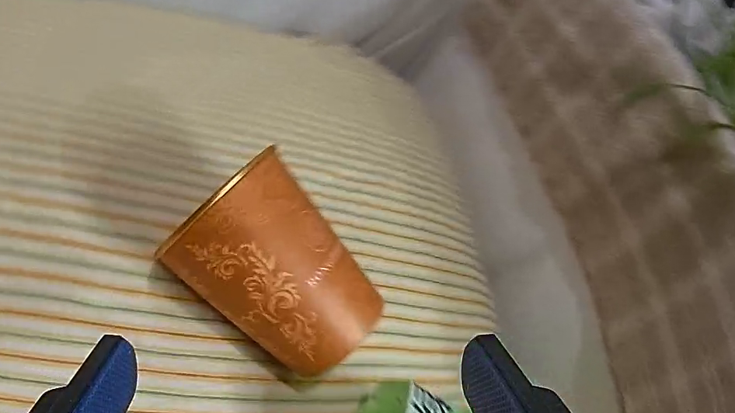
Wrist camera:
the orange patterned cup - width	5.7 cm
